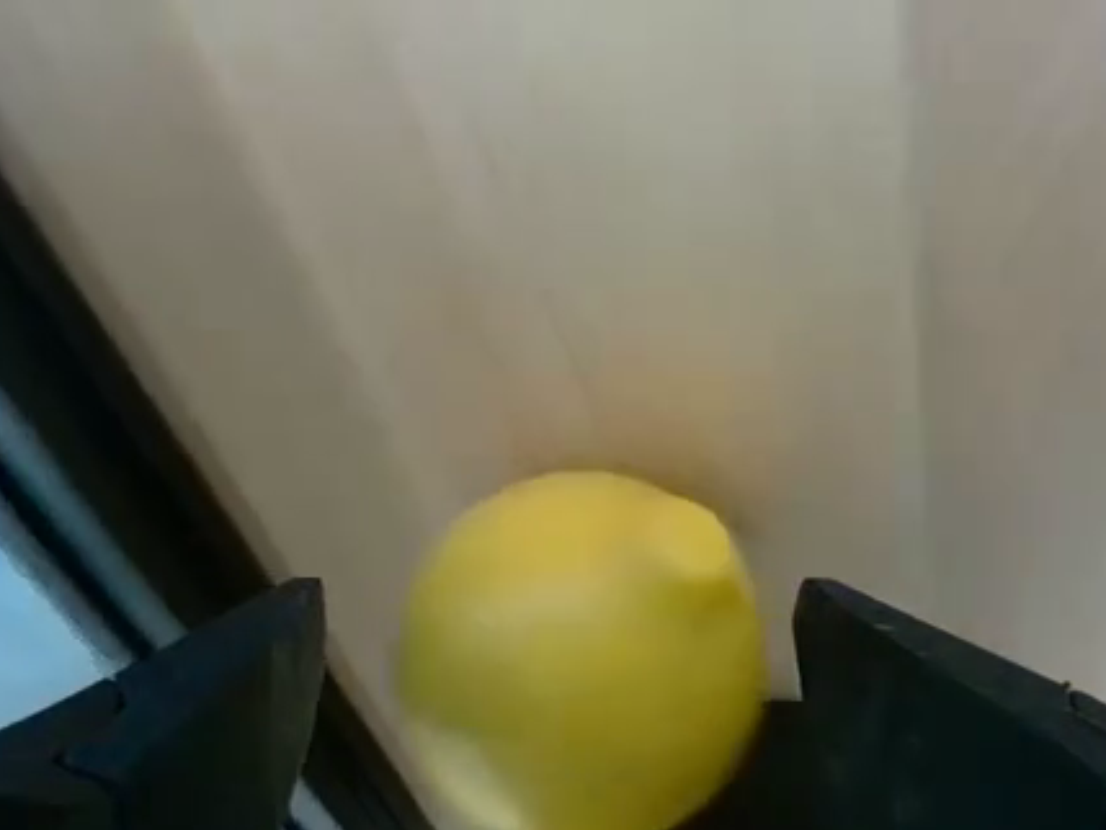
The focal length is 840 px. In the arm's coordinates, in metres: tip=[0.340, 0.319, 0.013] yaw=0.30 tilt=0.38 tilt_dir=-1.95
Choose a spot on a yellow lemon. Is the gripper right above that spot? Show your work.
Yellow lemon: at (578, 656)
Going straight down, the gripper lands at: (566, 616)
Error right in the picture ≈ 0.003 m
Error up in the picture ≈ 0.007 m (as if seen from straight overhead; perspective puts the point's pixel below the landing spot)
Picture right, in the arm's axes = (cos(yaw), sin(yaw)) = (cos(0.30), sin(0.30)) = (0.955, 0.296)
Picture up, in the arm's axes = (-sin(yaw), cos(yaw)) = (-0.296, 0.955)
Move = error right · picture right + error up · picture up = 0.003 · (0.955, 0.296) + 0.007 · (-0.296, 0.955) = (0.001, 0.008) m
Target = tip + move = (0.340, 0.319) + (0.001, 0.008) = (0.341, 0.327) m
Distance to move = √(0.001² + 0.008²) = 0.008 m
Lined up (within 0.02 m)? 0.008 < 0.02, so yes
